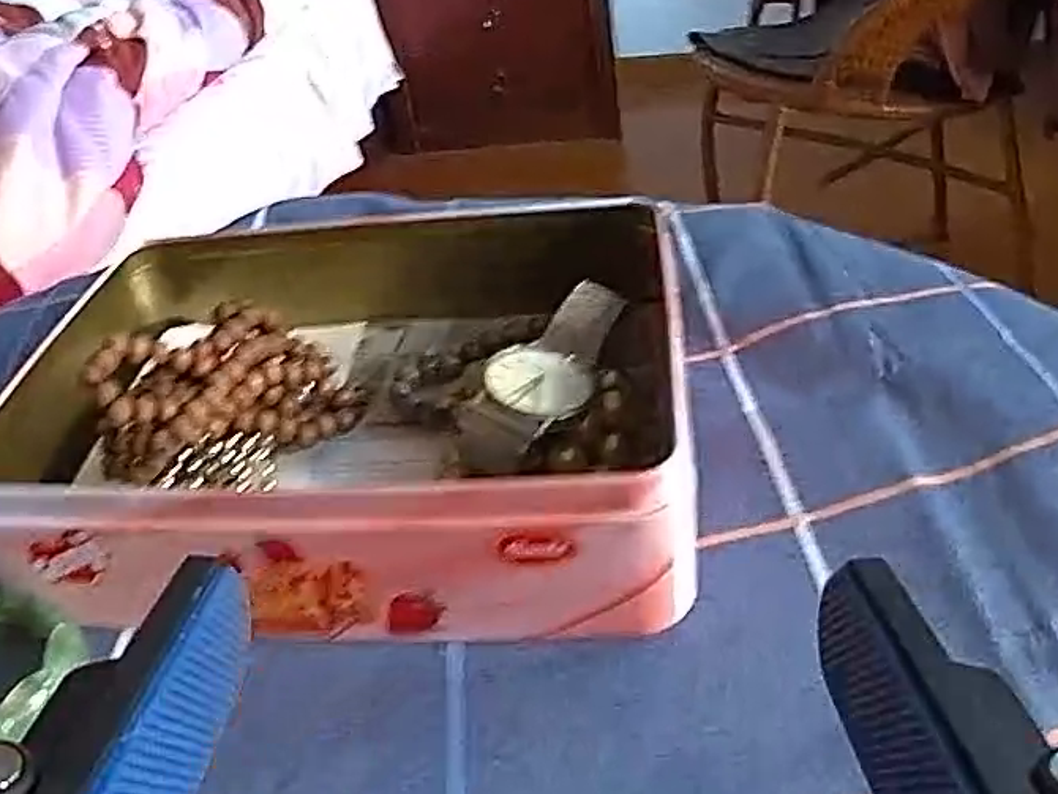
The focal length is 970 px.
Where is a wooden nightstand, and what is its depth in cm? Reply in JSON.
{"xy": [506, 51], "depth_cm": 205.3}
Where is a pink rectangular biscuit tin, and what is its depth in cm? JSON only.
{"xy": [515, 556], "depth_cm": 20.6}
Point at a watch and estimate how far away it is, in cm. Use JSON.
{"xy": [540, 385], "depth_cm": 25.5}
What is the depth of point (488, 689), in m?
0.207
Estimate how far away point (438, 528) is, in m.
0.203
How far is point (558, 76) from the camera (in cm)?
207.9
